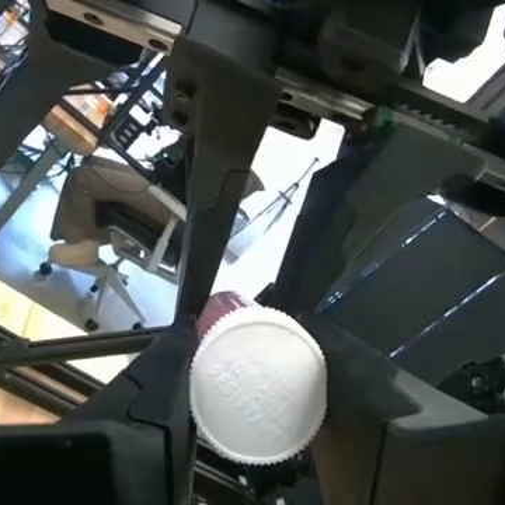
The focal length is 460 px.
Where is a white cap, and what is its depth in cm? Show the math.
Location: (257, 371)
Edges: (258, 307), (258, 463)
Size in pixels = 463 − 307 = 156 px
Actual size ≈ 2.5 cm
Depth = focal length × actual size ÷ size in pixels = 460 × 2.5 ÷ 156 = 7.4 cm
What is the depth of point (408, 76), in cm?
12.3
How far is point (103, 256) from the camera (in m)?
2.56
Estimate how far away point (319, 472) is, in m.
0.08
